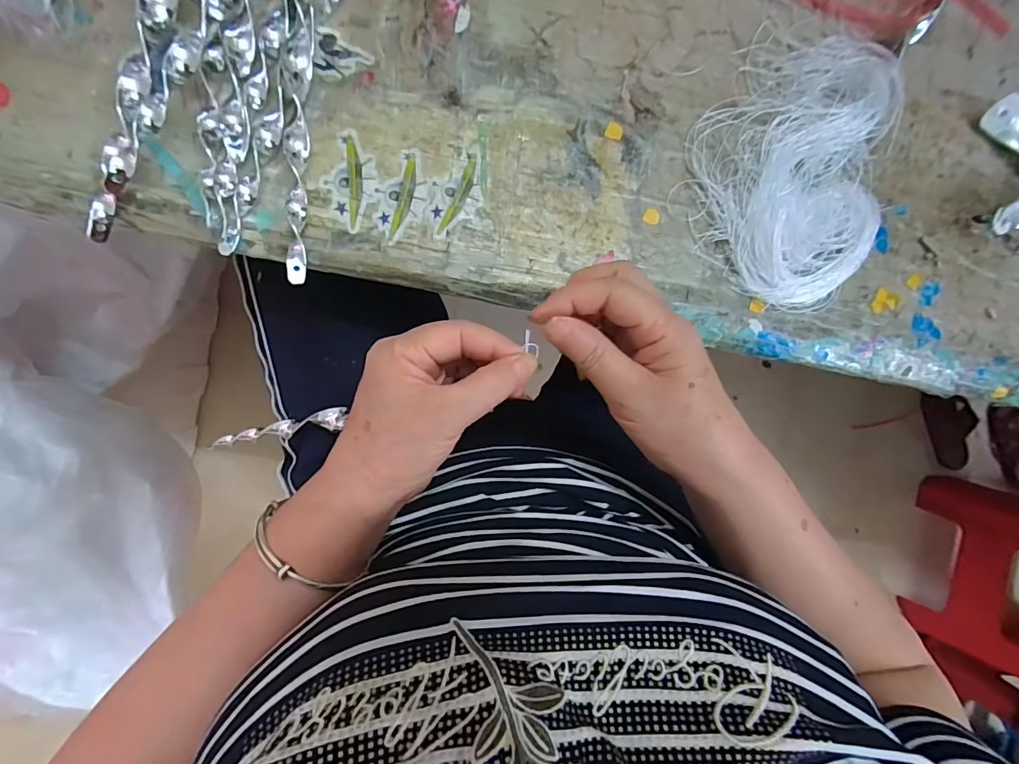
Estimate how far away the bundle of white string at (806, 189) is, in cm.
31.7
